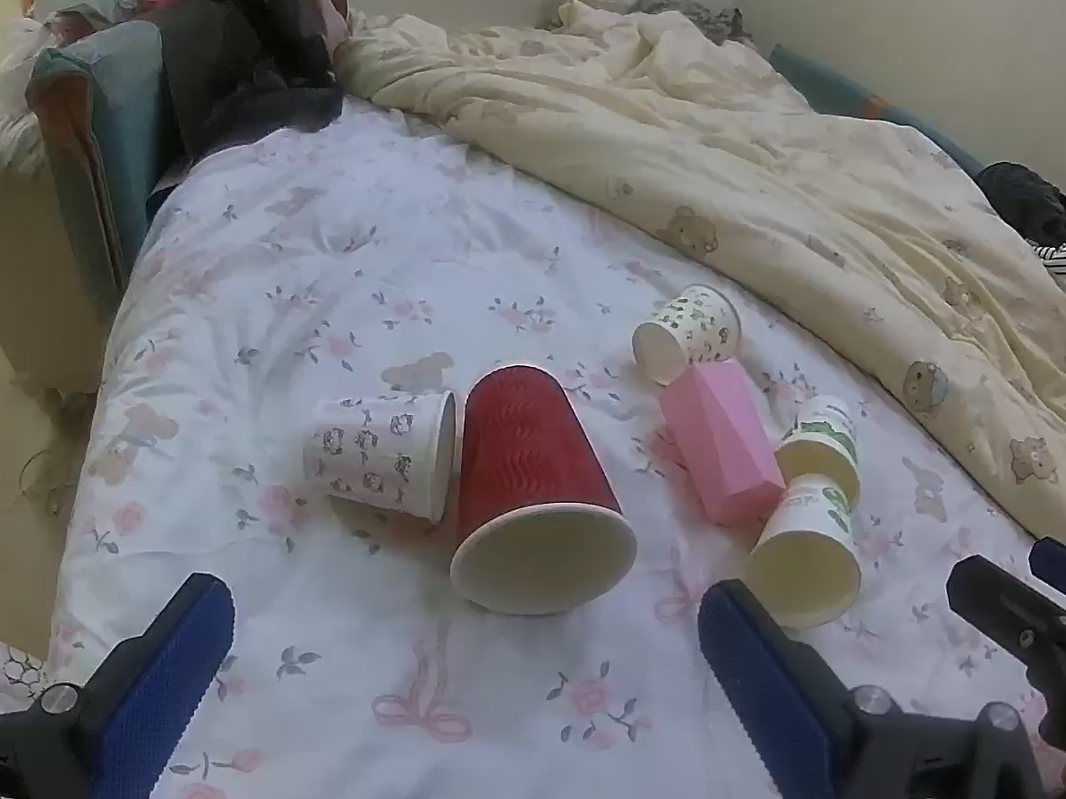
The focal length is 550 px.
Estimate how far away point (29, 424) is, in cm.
84.8
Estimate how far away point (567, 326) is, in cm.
44.2
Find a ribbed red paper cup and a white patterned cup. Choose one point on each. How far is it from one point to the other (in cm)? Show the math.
Ribbed red paper cup: at (542, 534), depth ≈ 23.1 cm
White patterned cup: at (383, 453), depth ≈ 26.6 cm
Difference across the image ≈ 8.0 cm
Depth difference = 26.6 - 23.1 = 3.5 cm
Straight-line distance = sqrt(difference across the image^2 + depth difference^2) = sqrt(8.0^2 + 3.5^2) = 8.7 cm
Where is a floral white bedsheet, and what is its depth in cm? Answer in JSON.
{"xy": [404, 776], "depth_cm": 20.6}
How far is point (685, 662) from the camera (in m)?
0.261
